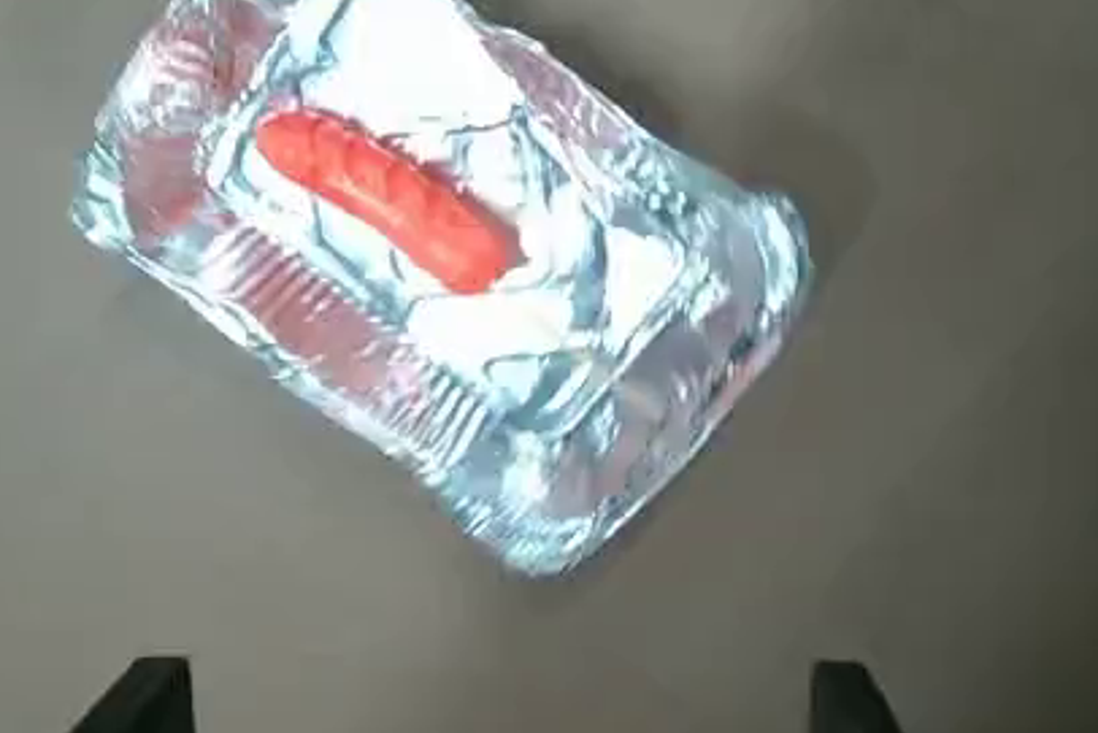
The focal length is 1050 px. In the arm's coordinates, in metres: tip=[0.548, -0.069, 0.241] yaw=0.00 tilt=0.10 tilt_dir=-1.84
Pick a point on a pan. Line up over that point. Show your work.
Pan: pixel (588, 390)
Where the gripper would land: (569, 333)
Gap right in the picture ~ 0.007 m
Gap up in the picture ~ -0.021 m
Picture right, in the arm's axes = (cos(yaw), sin(yaw)) = (cos(0.00), sin(0.00)) = (1.000, 0.000)
Picture up, in the arm's axes = (-sin(yaw), cos(yaw)) = (0.000, 1.000)
Move = gap right * picture right + gap up * picture up = 0.007 * (1.000, 0.000) + (-0.021) * (0.000, 1.000) = (0.007, -0.021) m
New position = tip + move = (0.548, -0.069) + (0.007, -0.021) = (0.555, -0.090) m
Length of the move = sqrt(0.007**2 + (-0.021)**2) = 0.022 m
Lined up before the move (within 0.02 m)? 0.022 >= 0.02, so no
